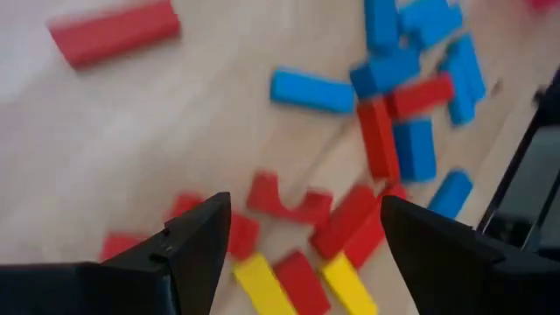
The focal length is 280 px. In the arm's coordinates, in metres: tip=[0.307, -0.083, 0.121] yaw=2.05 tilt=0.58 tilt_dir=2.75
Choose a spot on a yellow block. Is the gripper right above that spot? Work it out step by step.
Yellow block: at (254, 272)
Going straight down, the gripper lands at: (223, 186)
Gap right in the image ~ 0.019 m
Gap up in the image ~ -0.065 m
Image right, in the arm's axes = (cos(yaw), sin(yaw)) = (cos(2.05), sin(2.05)) = (-0.461, 0.887)
Image up, in the arm's axes = (-sin(yaw), cos(yaw)) = (-0.887, -0.461)
Move = gap right * image right + gap up * image up = 0.019 * (-0.461, 0.887) + (-0.065) * (-0.887, -0.461) = (0.049, 0.047) m
Target = tip + move = (0.307, -0.083) + (0.049, 0.047) = (0.356, -0.036) m
Length of the move = sqrt(0.049**2 + 0.047**2) = 0.068 m
Lined up (within 0.02 m)? 0.068 >= 0.02, so no
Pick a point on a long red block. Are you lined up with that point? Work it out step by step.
Long red block: at (413, 99)
Going straight down, the gripper lands at: (223, 186)
Gap right in the image ~ 0.188 m
Gap up in the image ~ 0.082 m
Image right, in the arm's axes = (cos(yaw), sin(yaw)) = (cos(2.05), sin(2.05)) = (-0.461, 0.887)
Image up, in the arm's axes = (-sin(yaw), cos(yaw)) = (-0.887, -0.461)
Move = gap right * image right + gap up * image up = 0.188 * (-0.461, 0.887) + 0.082 * (-0.887, -0.461) = (-0.159, 0.129) m
Target = tip + move = (0.307, -0.083) + (-0.159, 0.129) = (0.148, 0.046) m
Length of the move = sqrt((-0.159)**2 + 0.129**2) = 0.205 m
Lined up (within 0.02 m)? 0.205 >= 0.02, so no
